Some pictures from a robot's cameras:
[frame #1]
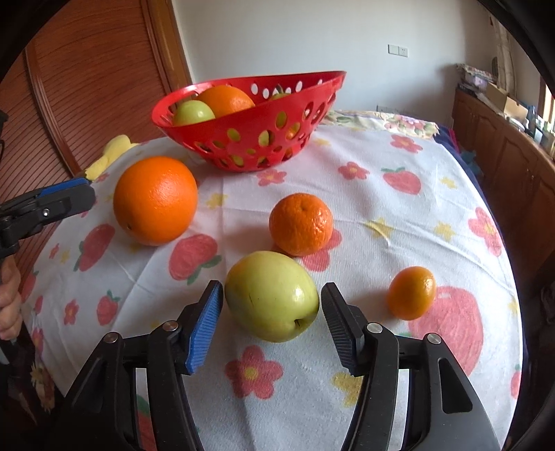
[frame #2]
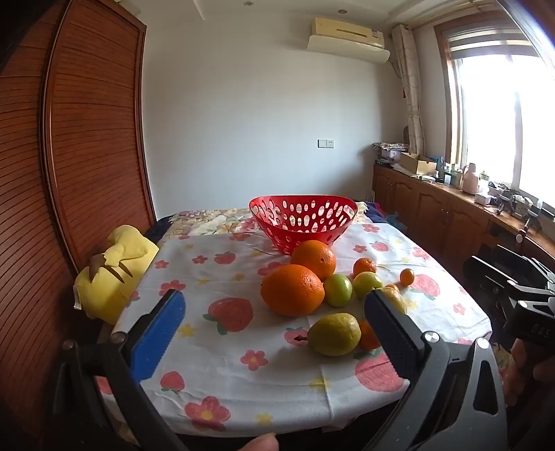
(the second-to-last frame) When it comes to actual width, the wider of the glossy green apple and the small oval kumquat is the glossy green apple.
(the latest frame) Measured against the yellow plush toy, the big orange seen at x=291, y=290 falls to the right in the image.
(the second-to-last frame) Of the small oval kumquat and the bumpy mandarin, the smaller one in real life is the small oval kumquat.
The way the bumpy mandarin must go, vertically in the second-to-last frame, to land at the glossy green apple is down.
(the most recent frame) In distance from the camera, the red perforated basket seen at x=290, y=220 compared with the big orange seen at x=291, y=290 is farther.
